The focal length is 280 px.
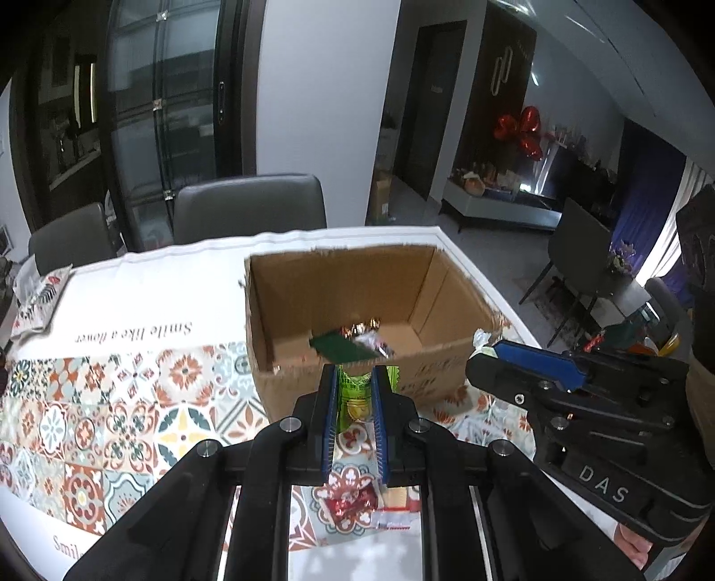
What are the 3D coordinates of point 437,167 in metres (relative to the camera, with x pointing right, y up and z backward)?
(0.848, 1.389, -2.467)

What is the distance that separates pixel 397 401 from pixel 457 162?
2.657 m

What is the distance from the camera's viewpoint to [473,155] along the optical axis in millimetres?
2137

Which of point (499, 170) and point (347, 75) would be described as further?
point (499, 170)

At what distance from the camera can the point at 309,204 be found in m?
0.623

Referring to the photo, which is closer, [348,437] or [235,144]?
[348,437]

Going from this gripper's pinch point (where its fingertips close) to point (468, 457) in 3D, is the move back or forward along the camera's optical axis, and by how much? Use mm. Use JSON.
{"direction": "back", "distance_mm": 63}

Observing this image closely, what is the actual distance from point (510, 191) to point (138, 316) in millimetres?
2776

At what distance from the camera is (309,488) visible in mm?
248

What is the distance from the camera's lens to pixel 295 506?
23.1 cm

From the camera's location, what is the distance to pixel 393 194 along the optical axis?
9.010 ft

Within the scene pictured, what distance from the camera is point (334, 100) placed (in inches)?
39.21

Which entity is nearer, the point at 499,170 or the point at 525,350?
the point at 525,350

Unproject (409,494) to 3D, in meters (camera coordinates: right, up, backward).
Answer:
(0.062, -0.216, -0.252)

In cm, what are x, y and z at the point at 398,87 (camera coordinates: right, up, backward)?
(55.8, 272.1, -262.9)

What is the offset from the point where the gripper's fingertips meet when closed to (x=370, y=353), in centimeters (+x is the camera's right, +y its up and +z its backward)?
(2.2, -3.2, -23.4)

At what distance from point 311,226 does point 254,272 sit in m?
0.387

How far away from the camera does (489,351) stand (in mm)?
148

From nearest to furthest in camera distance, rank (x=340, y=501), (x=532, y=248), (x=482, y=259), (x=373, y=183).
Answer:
(x=340, y=501)
(x=373, y=183)
(x=482, y=259)
(x=532, y=248)

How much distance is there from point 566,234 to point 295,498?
64.34 inches

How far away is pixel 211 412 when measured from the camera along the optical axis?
29.3 centimetres

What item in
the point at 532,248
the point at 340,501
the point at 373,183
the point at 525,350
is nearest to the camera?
the point at 525,350

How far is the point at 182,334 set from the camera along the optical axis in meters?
0.368

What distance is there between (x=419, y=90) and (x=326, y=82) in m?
2.322

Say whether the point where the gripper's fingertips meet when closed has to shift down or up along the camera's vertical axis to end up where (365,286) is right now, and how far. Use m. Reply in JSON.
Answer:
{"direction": "up", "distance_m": 0.057}

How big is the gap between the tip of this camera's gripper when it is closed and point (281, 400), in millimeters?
108

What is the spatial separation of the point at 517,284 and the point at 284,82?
6.574 ft
